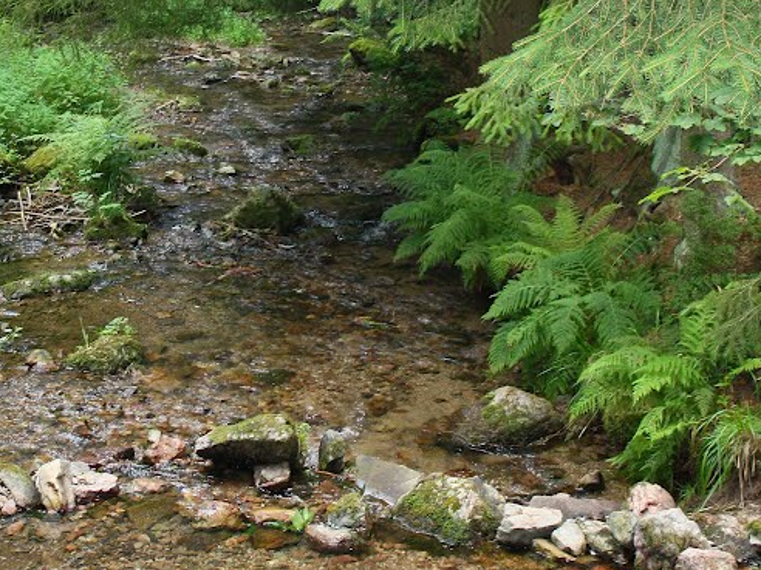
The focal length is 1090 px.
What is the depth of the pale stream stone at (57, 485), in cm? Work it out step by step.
Edge pixels: (51, 460), (61, 512)
Actual size ≈ 31.4 cm
Apparent size = √((61 - 51)² + (512 - 460)²) = 53 px
Distance = focal length · actual size / apparent size = 1090 · 31.4 / 53 = 645.8 cm
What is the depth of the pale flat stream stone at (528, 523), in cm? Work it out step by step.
Edge pixels: (501, 518), (560, 524)
Actual size ≈ 33.3 cm
Apparent size = √((560 - 501)² + (524 - 518)²) = 59 px
Distance = focal length · actual size / apparent size = 1090 · 33.3 / 59 = 615.2 cm
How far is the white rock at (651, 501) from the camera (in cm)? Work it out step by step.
Edge pixels: (627, 501), (675, 501)
Actual size ≈ 27.4 cm
Apparent size = 675 - 627 = 48 px
Distance = focal length · actual size / apparent size = 1090 · 27.4 / 48 = 622.2 cm
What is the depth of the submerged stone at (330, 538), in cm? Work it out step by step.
Edge pixels: (304, 534), (364, 545)
Actual size ≈ 33.9 cm
Apparent size = √((364 - 304)² + (545 - 534)²) = 61 px
Distance = focal length · actual size / apparent size = 1090 · 33.9 / 61 = 605.8 cm
